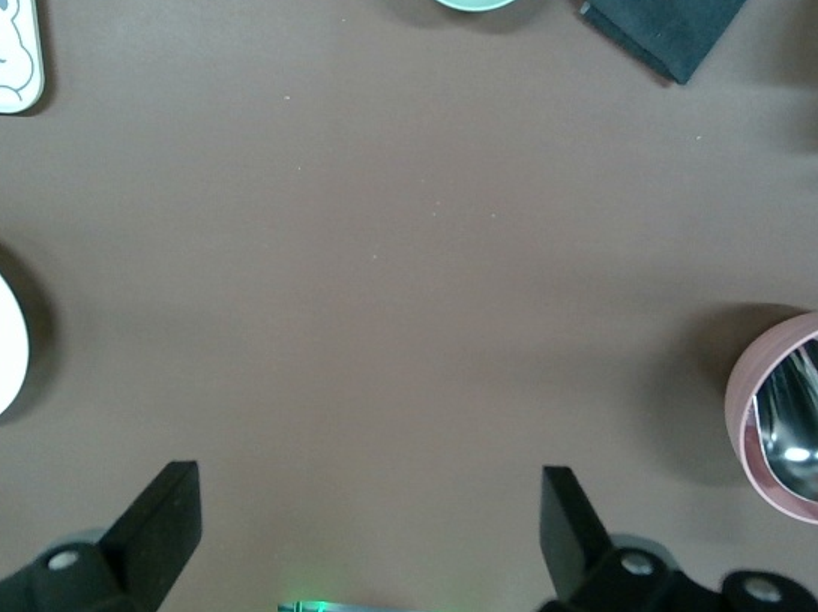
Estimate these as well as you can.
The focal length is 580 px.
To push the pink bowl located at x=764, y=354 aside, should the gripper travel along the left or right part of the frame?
right
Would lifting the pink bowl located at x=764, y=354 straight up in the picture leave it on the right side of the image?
yes
